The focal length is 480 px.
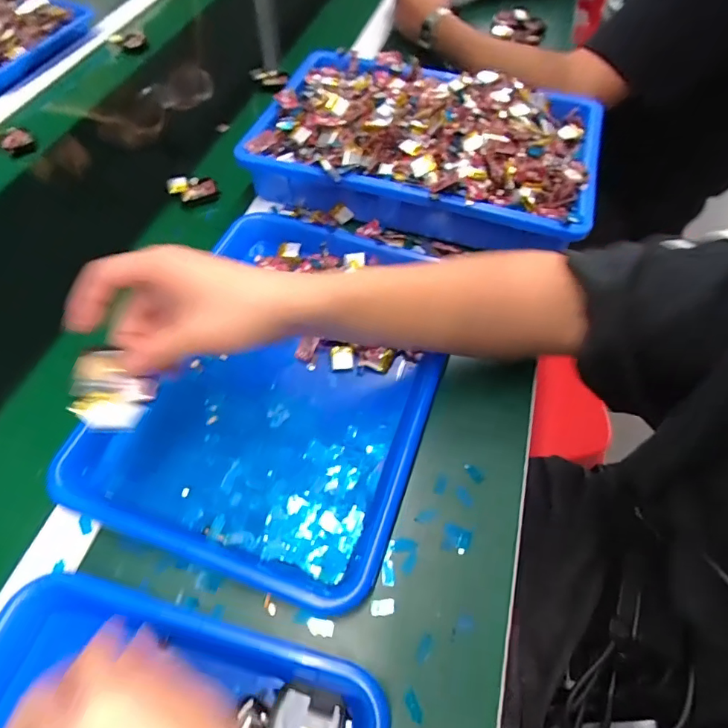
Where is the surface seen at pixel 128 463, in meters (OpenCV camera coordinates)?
(-0.184, 0.078, 0.375)

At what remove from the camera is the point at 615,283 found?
324mm

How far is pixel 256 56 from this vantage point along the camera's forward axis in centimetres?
129.0

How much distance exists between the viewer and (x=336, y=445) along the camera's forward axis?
39.1 centimetres

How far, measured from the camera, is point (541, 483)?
0.533 m

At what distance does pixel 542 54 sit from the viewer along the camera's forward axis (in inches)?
23.63

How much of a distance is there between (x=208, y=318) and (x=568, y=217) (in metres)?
0.347

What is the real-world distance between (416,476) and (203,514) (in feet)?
0.540

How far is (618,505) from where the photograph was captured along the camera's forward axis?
0.482 m

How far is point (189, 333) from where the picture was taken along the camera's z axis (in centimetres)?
29.1

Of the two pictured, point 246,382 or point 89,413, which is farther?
point 246,382

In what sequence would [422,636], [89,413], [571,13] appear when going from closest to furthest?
[89,413]
[422,636]
[571,13]

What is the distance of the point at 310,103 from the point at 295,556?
46.0 centimetres

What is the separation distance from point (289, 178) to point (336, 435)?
11.19 inches

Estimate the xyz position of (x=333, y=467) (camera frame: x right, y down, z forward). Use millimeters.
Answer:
(-24, 81, 378)

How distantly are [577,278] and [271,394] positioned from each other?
10.18 inches

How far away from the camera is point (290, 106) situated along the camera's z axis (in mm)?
548

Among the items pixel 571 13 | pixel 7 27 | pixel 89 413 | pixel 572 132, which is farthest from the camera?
pixel 571 13

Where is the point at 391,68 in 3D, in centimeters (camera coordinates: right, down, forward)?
(3.5, -36.6, 59.2)

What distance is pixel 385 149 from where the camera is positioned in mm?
503

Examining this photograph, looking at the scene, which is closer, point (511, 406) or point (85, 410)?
point (85, 410)

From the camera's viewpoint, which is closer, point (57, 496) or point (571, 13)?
point (57, 496)

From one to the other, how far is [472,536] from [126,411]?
0.257 metres
